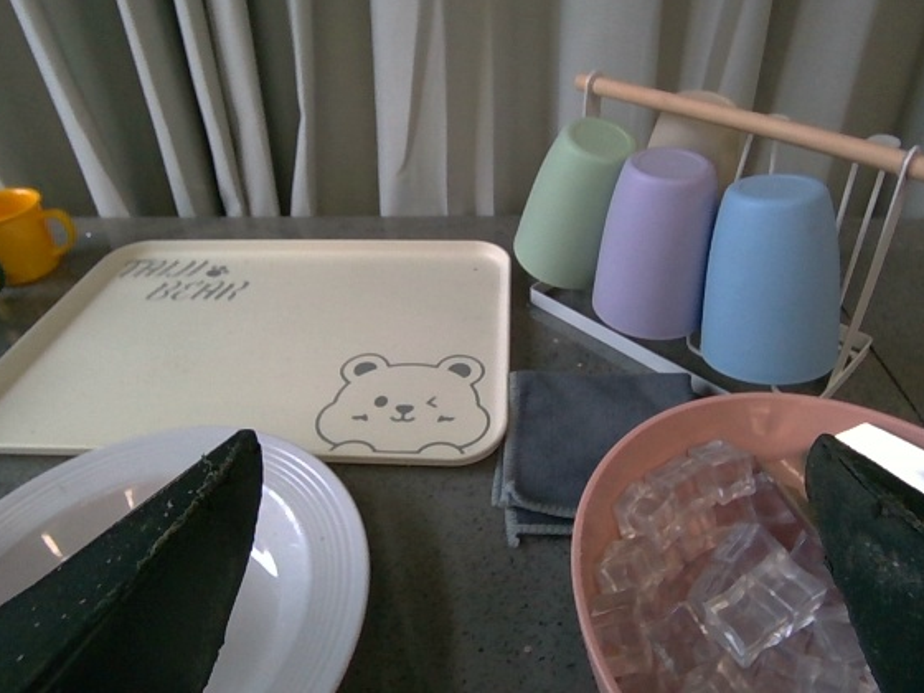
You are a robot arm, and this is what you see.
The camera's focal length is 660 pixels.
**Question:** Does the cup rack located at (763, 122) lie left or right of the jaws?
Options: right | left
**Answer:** right

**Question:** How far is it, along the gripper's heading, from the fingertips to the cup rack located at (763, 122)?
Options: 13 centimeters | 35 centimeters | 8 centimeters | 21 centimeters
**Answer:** 35 centimeters

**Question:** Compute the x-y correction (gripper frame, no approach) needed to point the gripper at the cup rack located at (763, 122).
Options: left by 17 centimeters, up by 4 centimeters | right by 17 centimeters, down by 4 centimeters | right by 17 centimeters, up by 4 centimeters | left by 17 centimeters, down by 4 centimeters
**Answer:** right by 17 centimeters, down by 4 centimeters

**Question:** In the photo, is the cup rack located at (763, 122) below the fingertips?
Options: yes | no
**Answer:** no

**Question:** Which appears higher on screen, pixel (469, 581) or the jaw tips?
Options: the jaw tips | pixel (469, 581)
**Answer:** the jaw tips

